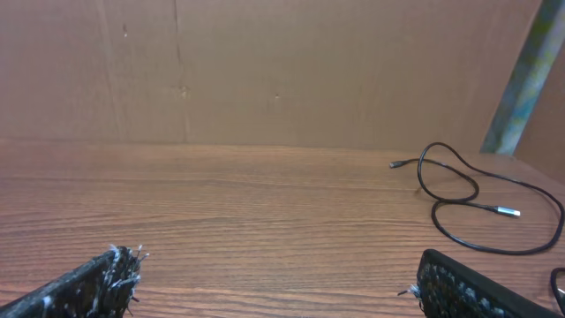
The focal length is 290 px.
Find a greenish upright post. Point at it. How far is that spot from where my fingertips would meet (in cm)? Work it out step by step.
Where the fingertips would meet: pixel (279, 263), depth ≈ 9.5 cm
Greenish upright post: pixel (525, 79), depth ≈ 59.7 cm
Forward = object depth − fingertip depth = 59.7 − 9.5 = 50.2 cm
Right of the fingertips ≈ 51.8 cm
Down from the fingertips ≈ -19.9 cm
Distance = √(forward² + right² + down²) = √(50.2² + 51.8² + (-19.9)²) = 74.8 cm
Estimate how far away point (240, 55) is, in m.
0.563
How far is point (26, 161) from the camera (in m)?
0.532
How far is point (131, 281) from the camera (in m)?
0.090
